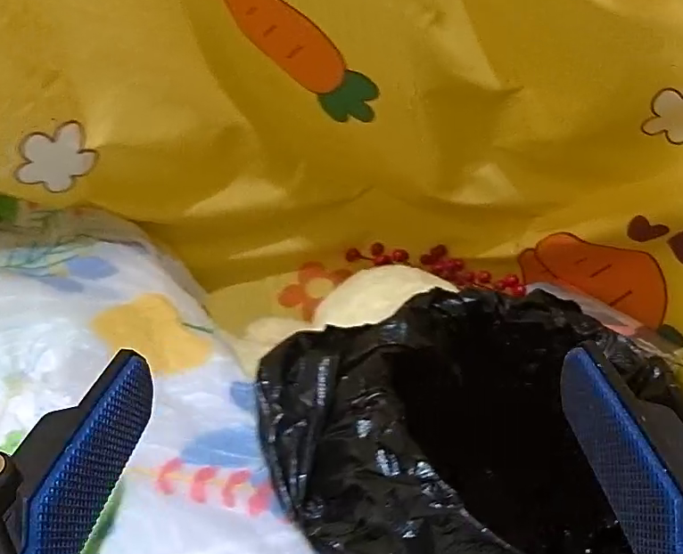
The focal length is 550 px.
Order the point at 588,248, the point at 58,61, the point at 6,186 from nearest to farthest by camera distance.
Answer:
the point at 58,61, the point at 6,186, the point at 588,248

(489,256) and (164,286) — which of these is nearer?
(164,286)

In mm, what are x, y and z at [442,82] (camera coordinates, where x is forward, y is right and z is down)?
(390, 77, -147)

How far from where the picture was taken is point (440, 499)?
0.199 meters

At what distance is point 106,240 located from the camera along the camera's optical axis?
0.425 meters

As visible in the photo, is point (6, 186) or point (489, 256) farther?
point (489, 256)

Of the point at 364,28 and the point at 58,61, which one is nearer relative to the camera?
the point at 58,61

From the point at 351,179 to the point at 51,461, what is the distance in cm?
45.8

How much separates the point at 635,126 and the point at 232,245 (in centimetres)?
38.7

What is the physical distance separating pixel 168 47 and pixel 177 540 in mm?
368

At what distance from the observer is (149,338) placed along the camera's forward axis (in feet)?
1.094

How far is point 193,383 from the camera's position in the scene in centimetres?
31.7

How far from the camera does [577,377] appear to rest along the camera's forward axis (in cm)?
10.7

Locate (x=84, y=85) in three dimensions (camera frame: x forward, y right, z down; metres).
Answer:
(0.345, -0.189, -0.134)

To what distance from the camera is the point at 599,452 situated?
9.4 cm

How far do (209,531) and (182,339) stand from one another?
13.9cm

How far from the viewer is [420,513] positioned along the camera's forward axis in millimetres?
201

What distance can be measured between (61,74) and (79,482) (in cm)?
33.6

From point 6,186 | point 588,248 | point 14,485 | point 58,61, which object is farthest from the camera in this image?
point 588,248

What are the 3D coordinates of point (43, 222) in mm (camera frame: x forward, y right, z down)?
(413, -255, -40)

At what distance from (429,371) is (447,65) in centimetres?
22.7

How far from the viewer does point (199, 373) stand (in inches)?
12.80

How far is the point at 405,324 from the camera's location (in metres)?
0.296
